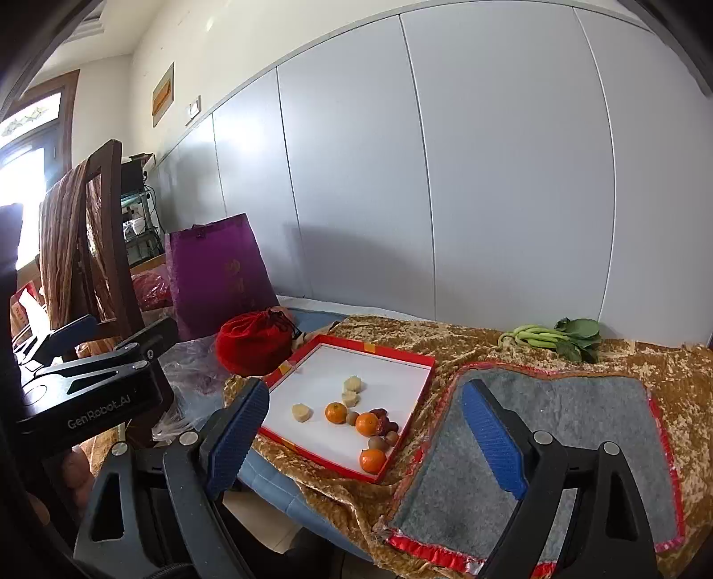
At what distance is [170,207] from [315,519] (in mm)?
1642

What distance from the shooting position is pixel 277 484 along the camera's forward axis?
301 mm

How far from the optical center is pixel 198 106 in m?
0.77

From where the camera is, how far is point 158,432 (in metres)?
0.35

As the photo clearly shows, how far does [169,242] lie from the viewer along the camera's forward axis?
0.49 m

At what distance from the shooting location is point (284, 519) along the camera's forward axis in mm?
541

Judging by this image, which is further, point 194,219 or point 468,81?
point 194,219

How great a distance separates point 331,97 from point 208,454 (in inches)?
28.26

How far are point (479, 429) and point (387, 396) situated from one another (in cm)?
36.4

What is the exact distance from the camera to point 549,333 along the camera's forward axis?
468 millimetres

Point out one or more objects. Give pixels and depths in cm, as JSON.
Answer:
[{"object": "red-rimmed white tray", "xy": [370, 370], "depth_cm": 51.3}, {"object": "grey felt mat", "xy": [579, 428], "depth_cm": 28.9}]

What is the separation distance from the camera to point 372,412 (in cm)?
40.0

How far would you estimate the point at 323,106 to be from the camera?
1.791ft

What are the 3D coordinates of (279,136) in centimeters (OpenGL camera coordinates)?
(-24.0, 48.1, -64.8)

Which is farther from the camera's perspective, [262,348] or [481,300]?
[481,300]

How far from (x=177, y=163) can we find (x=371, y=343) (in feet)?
4.33

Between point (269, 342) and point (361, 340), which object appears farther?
point (361, 340)

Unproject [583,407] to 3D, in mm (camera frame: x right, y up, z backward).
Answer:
(352, -164, -312)
